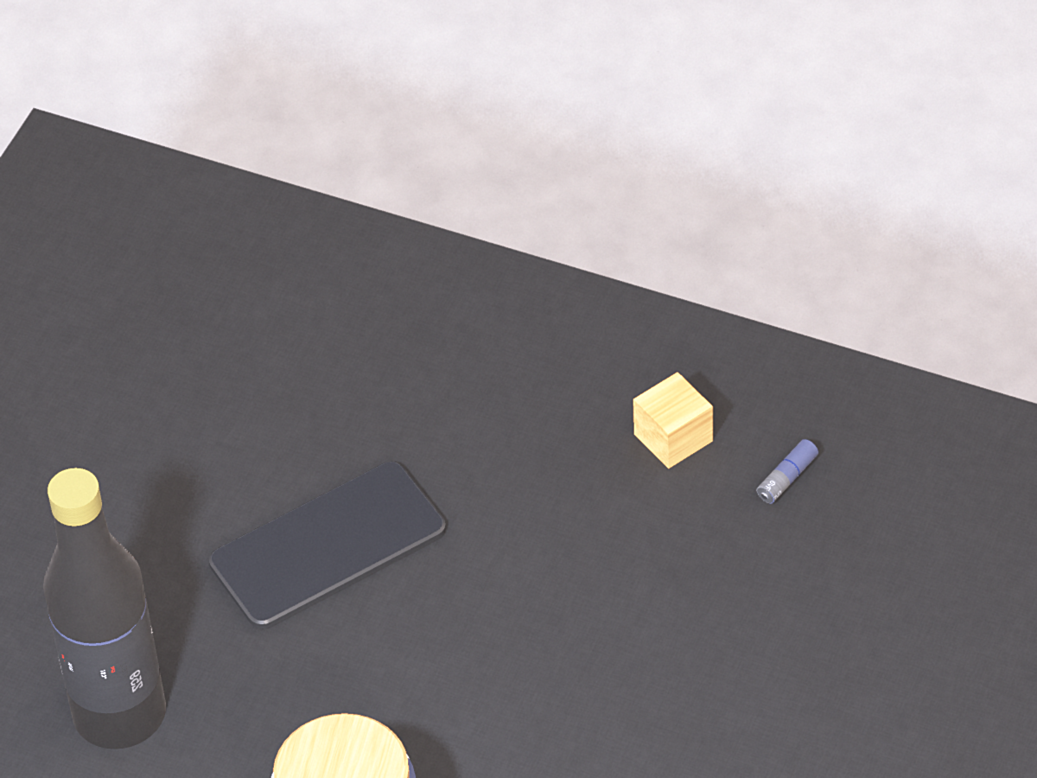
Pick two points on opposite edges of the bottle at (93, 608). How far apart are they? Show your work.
Actual size ≈ 5.9 cm
Edge pixels: (49, 617), (145, 598)
Size in the image = √((145 − 49)² + (617 − 598)²) = 98 px
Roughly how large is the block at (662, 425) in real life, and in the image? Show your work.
Actual size ≈ 5.4 cm
Edge pixels: (640, 440), (705, 399)
Size in the image = √((705 − 640)² + (440 − 399)²) = 77 px
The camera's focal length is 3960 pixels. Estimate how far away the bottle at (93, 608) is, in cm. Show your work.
Depth = focal length × actual size ÷ size in the image = 3960 × 5.9 ÷ 98 = 238.4 cm
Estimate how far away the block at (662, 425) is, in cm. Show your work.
Depth = focal length × actual size ÷ size in the image = 3960 × 5.4 ÷ 77 = 277.7 cm
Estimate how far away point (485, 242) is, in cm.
275.3
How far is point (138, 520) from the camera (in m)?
2.612
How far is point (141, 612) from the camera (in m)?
2.418
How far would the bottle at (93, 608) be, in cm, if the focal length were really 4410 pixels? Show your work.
Depth = focal length × actual size ÷ size in the image = 4410 × 5.9 ÷ 98 = 265.5 cm
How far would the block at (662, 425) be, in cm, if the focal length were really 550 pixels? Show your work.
Depth = focal length × actual size ÷ size in the image = 550 × 5.4 ÷ 77 = 38.6 cm
